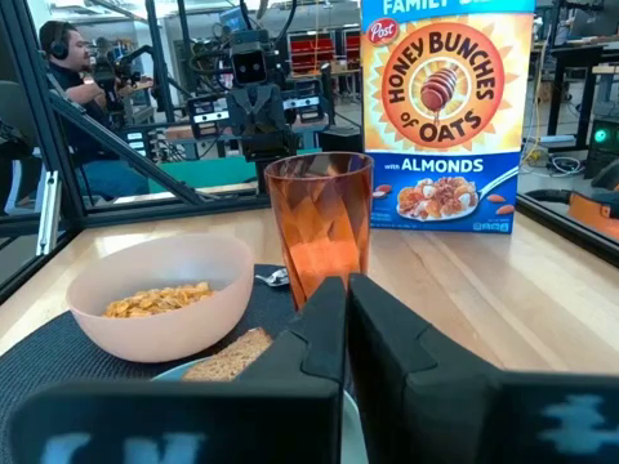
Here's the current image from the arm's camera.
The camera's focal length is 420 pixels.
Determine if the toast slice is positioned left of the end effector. Yes.
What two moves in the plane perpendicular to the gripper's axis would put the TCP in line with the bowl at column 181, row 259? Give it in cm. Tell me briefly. It's 14.0 cm left and 14.8 cm down.
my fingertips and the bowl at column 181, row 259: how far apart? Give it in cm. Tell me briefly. Roughly 39.8 cm.
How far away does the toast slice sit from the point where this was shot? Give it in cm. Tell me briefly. I'd estimate 31.4 cm.
